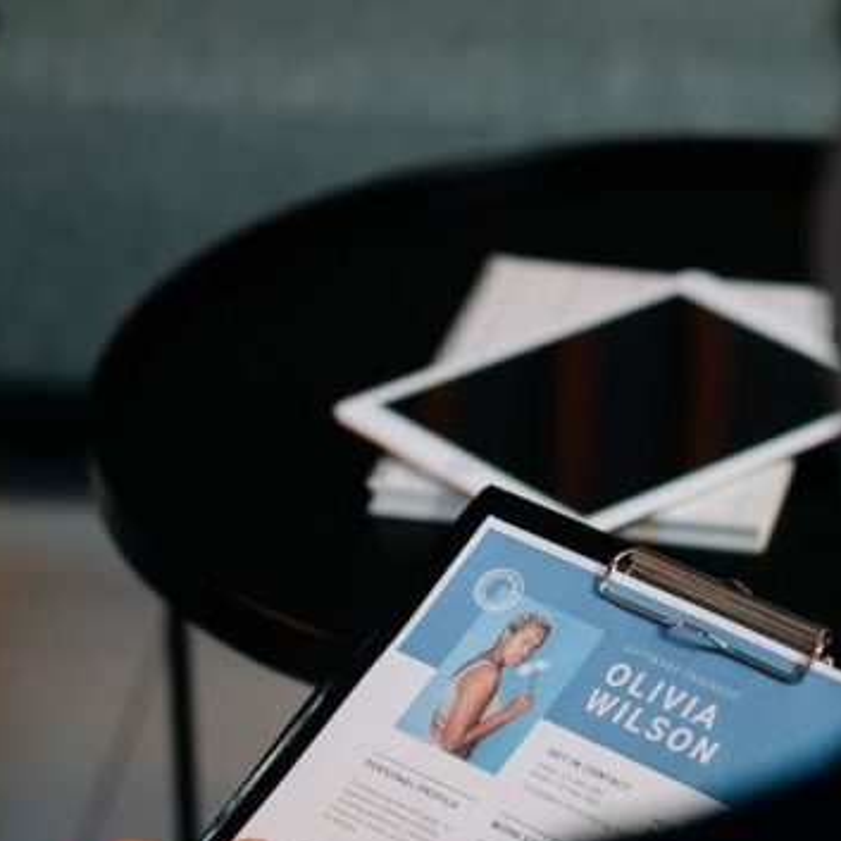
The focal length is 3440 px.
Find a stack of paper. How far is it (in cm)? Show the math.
Pixel: (575, 294)
Edge pixels: (441, 351), (789, 465)
Apparent size = sqrt((789 - 441)^2 + (465 - 351)^2) = 366 px
Actual size: about 19.6 cm
Depth = focal length * actual size / apparent size = 3440 * 19.6 / 366 = 184.2 cm
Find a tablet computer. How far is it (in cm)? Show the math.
Pixel: (618, 406)
Edge pixels: (346, 425), (832, 372)
Apparent size = sqrt((832 - 346)^2 + (425 - 372)^2) = 489 px
Actual size: about 25.2 cm
Depth = focal length * actual size / apparent size = 3440 * 25.2 / 489 = 177.3 cm
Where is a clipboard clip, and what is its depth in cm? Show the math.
Pixel: (718, 603)
Edge pixels: (606, 568), (825, 658)
Apparent size = sqrt((825 - 606)^2 + (658 - 568)^2) = 237 px
Actual size: about 9.9 cm
Depth = focal length * actual size / apparent size = 3440 * 9.9 / 237 = 143.7 cm
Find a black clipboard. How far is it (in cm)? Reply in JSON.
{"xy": [623, 582], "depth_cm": 144.4}
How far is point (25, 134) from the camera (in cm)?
235.7
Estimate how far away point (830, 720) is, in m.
1.38
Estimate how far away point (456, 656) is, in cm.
143.2
